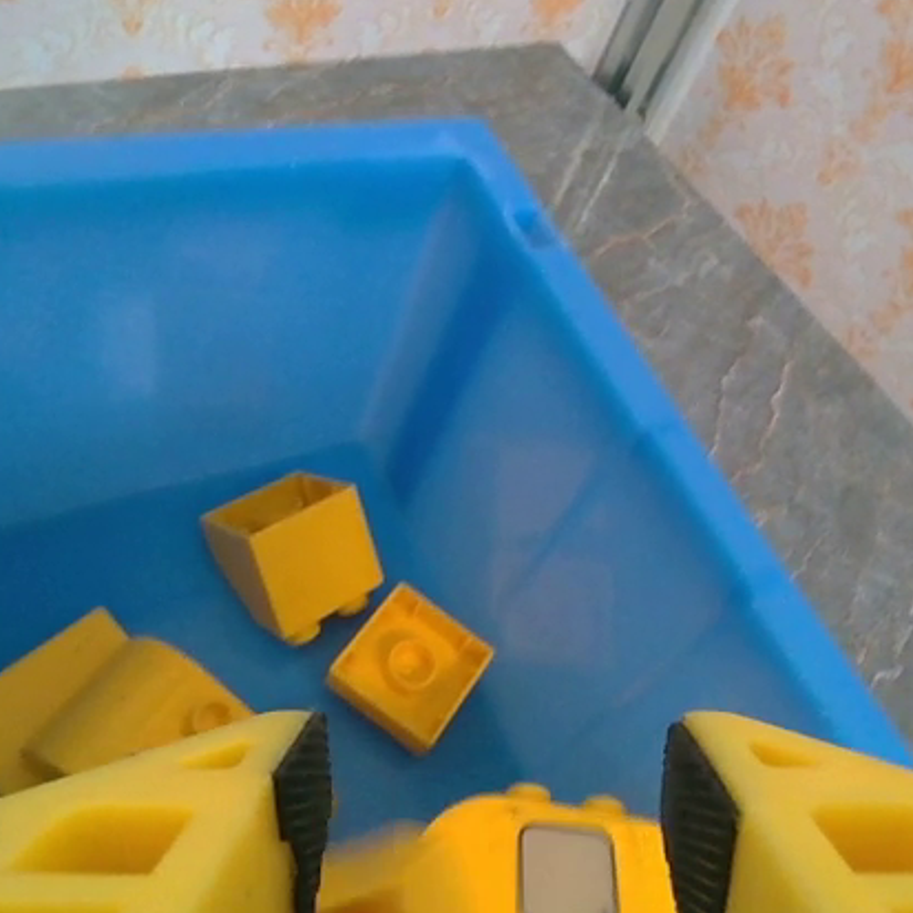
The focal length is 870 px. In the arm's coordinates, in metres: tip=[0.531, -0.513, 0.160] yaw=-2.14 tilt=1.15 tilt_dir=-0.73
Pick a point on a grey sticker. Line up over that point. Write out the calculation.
Grey sticker: pixel (542, 869)
Where the gripper would land: (352, 888)
Gap right in the picture: about 0.034 m
Gap up in the picture: about 0.005 m
Picture right, in the arm's axes = (cos(yaw), sin(yaw)) = (cos(-2.14), sin(-2.14)) = (-0.539, -0.842)
Picture up, in the arm's axes = (-sin(yaw), cos(yaw)) = (0.842, -0.539)
Move = gap right * picture right + gap up * picture up = 0.034 * (-0.539, -0.842) + 0.005 * (0.842, -0.539) = (-0.014, -0.031) m
Target = tip + move = (0.531, -0.513) + (-0.014, -0.031) = (0.517, -0.544) m
Length of the move = sqrt((-0.014)^2 + (-0.031)^2) = 0.034 m
Lined up before the move (within 0.02 m)? 0.034 >= 0.02, so no
